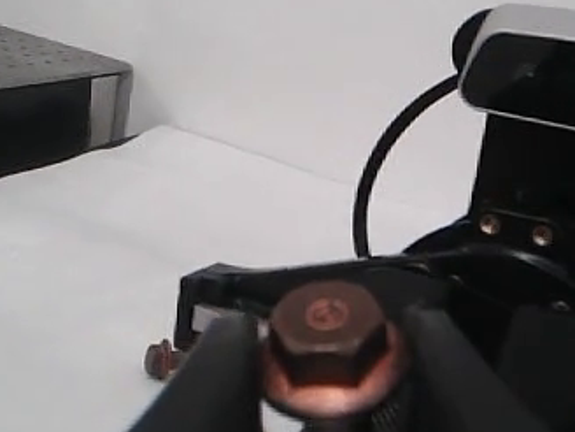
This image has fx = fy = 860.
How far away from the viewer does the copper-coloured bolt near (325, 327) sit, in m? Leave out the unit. 0.113
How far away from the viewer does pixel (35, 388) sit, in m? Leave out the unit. 0.426
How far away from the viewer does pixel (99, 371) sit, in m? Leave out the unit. 0.449
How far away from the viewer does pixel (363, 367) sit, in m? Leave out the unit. 0.109
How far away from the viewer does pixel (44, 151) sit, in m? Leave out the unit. 0.788
